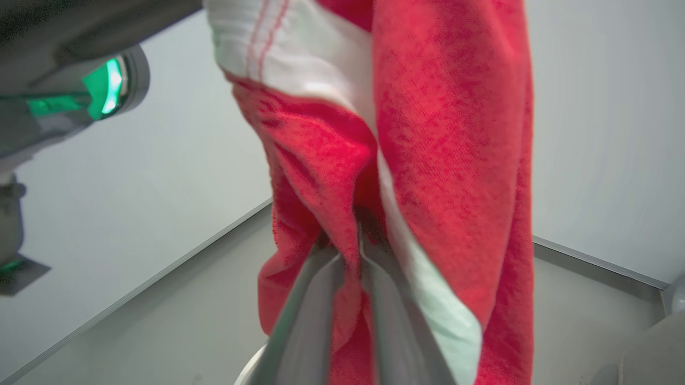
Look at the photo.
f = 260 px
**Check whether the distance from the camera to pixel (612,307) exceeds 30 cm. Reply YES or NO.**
YES

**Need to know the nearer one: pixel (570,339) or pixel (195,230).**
pixel (570,339)

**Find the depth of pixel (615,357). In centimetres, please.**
about 47.6 cm

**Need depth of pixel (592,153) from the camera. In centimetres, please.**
about 45.5 cm

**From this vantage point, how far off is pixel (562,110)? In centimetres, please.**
about 45.0 cm

